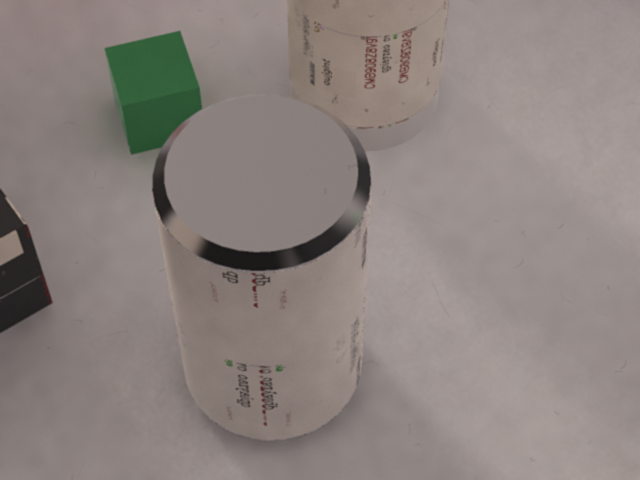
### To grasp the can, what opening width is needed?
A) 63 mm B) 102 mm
A) 63 mm

